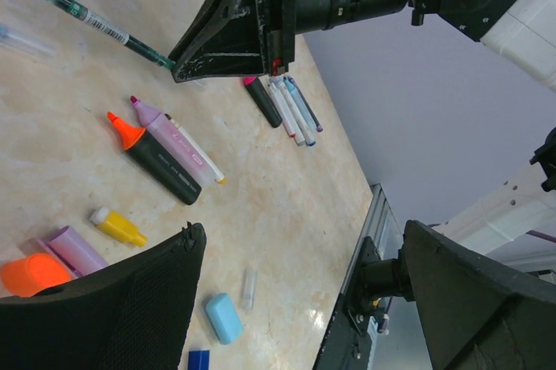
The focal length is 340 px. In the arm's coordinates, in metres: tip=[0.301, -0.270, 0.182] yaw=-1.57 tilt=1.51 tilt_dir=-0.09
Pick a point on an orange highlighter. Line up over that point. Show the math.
Orange highlighter: at (143, 148)
Going straight down, the gripper lands at: (106, 290)
Gap right in the picture ~ -0.017 m (measured in the arm's xy plane; from this camera angle, the point appears right of the landing spot)
Gap up in the picture ~ 0.107 m
Picture right, in the arm's axes = (cos(yaw), sin(yaw)) = (cos(-1.57), sin(-1.57)) = (0.001, -1.000)
Picture up, in the arm's axes = (-sin(yaw), cos(yaw)) = (1.000, 0.001)
Move = gap right * picture right + gap up * picture up = -0.017 * (0.001, -1.000) + 0.107 * (1.000, 0.001) = (0.107, 0.017) m
Target = tip + move = (0.301, -0.270) + (0.107, 0.017) = (0.408, -0.253) m
Length of the move = sqrt(0.107**2 + 0.017**2) = 0.108 m
Lined up already (within 0.02 m)? 0.108 >= 0.02, so no
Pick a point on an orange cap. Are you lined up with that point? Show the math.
Orange cap: at (35, 273)
Going straight down, the gripper lands at: (106, 290)
Gap right in the picture ~ -0.052 m
Gap up in the picture ~ -0.009 m (measured in the arm's xy plane; from this camera angle, the point appears above the landing spot)
Picture right, in the arm's axes = (cos(yaw), sin(yaw)) = (cos(-1.57), sin(-1.57)) = (0.001, -1.000)
Picture up, in the arm's axes = (-sin(yaw), cos(yaw)) = (1.000, 0.001)
Move = gap right * picture right + gap up * picture up = -0.052 * (0.001, -1.000) + (-0.009) * (1.000, 0.001) = (-0.009, 0.052) m
Target = tip + move = (0.301, -0.270) + (-0.009, 0.052) = (0.292, -0.218) m
Length of the move = sqrt((-0.009)**2 + 0.052**2) = 0.053 m
Lined up (within 0.02 m)? 0.053 >= 0.02, so no
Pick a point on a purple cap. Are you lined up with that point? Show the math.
Purple cap: at (68, 244)
Going straight down, the gripper lands at: (106, 290)
Gap right in the picture ~ -0.041 m
Gap up in the picture ~ 0.013 m
Picture right, in the arm's axes = (cos(yaw), sin(yaw)) = (cos(-1.57), sin(-1.57)) = (0.001, -1.000)
Picture up, in the arm's axes = (-sin(yaw), cos(yaw)) = (1.000, 0.001)
Move = gap right * picture right + gap up * picture up = -0.041 * (0.001, -1.000) + 0.013 * (1.000, 0.001) = (0.013, 0.041) m
Target = tip + move = (0.301, -0.270) + (0.013, 0.041) = (0.314, -0.229) m
Length of the move = sqrt(0.013**2 + 0.041**2) = 0.043 m
Lined up (within 0.02 m)? 0.043 >= 0.02, so no
